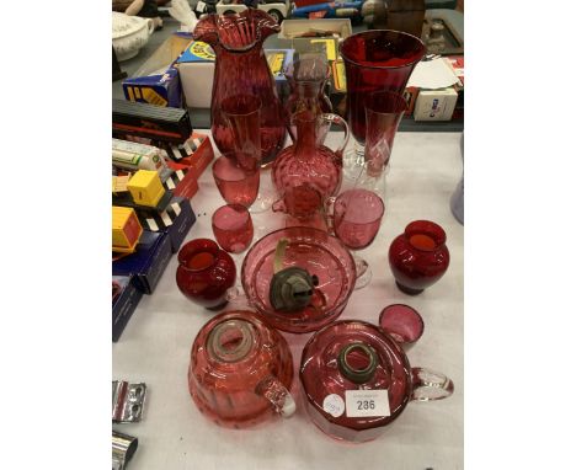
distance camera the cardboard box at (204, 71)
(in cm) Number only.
93
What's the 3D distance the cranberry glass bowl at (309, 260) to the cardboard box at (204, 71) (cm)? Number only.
43
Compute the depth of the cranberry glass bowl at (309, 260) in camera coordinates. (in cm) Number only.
69
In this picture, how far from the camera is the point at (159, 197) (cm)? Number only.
73
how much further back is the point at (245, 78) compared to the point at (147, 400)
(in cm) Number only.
16
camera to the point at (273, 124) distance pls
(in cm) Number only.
82
